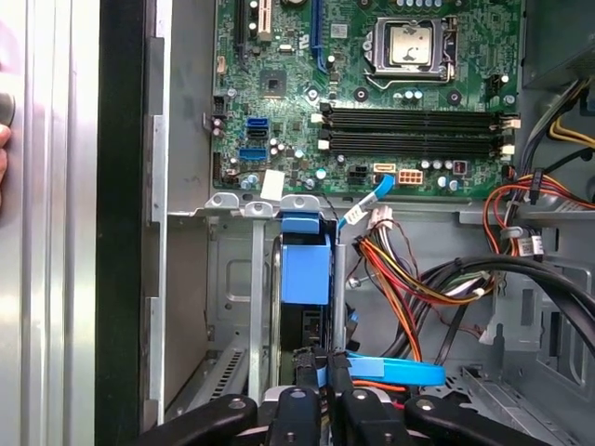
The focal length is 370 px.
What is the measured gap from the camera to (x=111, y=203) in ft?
0.493

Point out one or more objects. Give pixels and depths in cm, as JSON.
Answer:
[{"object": "motherboard", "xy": [372, 93], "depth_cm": 30.4}]

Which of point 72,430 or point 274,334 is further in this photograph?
point 72,430

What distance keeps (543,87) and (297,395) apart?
12.95 inches

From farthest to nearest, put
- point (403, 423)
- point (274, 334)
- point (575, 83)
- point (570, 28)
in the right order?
point (575, 83), point (570, 28), point (274, 334), point (403, 423)

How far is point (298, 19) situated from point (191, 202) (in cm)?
17.8

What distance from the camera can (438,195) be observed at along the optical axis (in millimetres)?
306

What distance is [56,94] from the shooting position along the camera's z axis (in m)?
0.330

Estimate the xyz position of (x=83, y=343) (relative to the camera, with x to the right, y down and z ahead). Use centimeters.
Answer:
(-19.7, 10.6, 33.4)

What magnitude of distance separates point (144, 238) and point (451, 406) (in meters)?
0.127

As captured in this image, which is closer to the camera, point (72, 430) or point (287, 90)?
point (287, 90)

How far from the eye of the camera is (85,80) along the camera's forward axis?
329 millimetres

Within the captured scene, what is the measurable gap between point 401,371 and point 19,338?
0.351 meters

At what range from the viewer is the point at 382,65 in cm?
29.9

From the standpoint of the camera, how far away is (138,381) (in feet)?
0.501

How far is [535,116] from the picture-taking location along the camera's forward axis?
0.308m

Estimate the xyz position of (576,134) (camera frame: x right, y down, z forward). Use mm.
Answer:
(195, -65, 253)

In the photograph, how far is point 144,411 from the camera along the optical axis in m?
0.158
